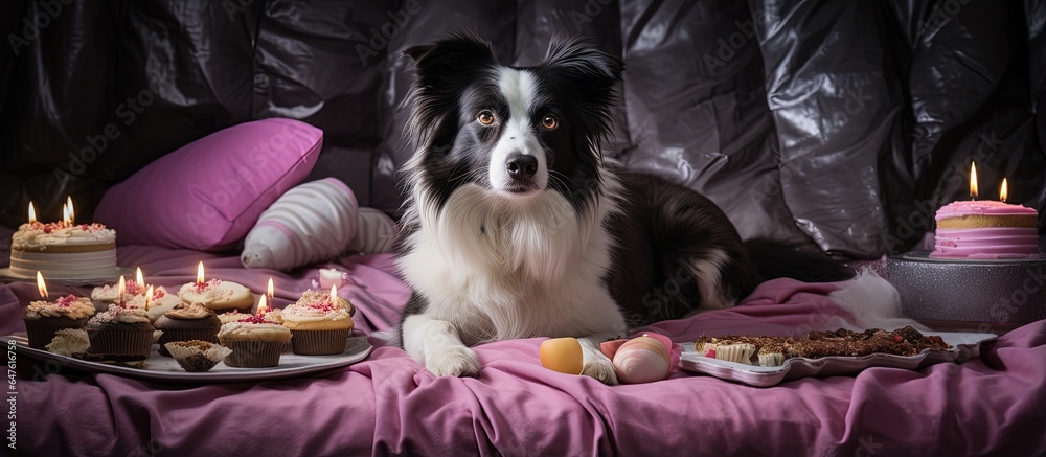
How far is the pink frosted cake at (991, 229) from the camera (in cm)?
256.1
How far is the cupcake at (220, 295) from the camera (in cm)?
237.7
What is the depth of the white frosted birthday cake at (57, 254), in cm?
277.9
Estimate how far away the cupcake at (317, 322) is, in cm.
205.1
